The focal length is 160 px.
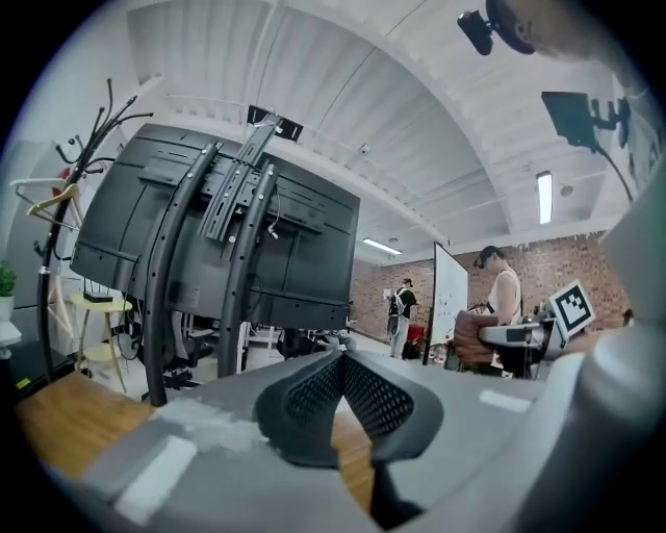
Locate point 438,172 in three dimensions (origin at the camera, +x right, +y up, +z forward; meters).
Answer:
(1.306, 1.252, 1.594)

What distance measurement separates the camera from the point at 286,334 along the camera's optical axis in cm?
175.2

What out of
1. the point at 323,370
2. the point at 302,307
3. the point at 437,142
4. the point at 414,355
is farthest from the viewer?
the point at 414,355

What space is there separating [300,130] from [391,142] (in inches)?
54.14

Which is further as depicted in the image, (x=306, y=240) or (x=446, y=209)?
(x=446, y=209)

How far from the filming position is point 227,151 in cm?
40.8

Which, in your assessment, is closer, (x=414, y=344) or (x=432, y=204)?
(x=432, y=204)

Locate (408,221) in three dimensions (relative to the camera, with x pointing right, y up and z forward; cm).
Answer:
(134.3, 91.5, 267.8)

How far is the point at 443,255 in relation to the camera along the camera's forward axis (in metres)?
1.23

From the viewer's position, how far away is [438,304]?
3.673 feet

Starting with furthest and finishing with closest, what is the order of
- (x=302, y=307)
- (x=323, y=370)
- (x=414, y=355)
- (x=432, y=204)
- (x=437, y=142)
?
(x=414, y=355) > (x=432, y=204) > (x=437, y=142) > (x=302, y=307) > (x=323, y=370)

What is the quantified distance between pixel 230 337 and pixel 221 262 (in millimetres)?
215

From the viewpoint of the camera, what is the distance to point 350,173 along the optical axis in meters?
1.92

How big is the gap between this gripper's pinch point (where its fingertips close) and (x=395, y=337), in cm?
328.5

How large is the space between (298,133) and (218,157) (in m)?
0.38

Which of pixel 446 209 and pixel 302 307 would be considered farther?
pixel 446 209

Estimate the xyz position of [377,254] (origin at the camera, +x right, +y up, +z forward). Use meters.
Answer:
(1.139, 0.444, 4.201)

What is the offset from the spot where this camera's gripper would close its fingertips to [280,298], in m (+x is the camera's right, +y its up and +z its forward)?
(-0.191, -0.038, 0.393)

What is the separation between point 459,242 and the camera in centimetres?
304.2

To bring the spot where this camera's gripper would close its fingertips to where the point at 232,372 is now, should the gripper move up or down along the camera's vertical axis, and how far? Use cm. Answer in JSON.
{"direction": "down", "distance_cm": 21.0}

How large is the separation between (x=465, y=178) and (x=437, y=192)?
456 mm

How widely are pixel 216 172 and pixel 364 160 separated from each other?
189.0 cm

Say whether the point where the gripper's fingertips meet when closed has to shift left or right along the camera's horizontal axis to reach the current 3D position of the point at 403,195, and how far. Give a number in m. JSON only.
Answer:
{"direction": "right", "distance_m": 1.048}

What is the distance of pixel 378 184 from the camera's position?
2115 mm

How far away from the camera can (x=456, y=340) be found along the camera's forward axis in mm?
217

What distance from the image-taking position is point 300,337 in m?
1.80

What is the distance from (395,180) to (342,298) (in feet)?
6.79
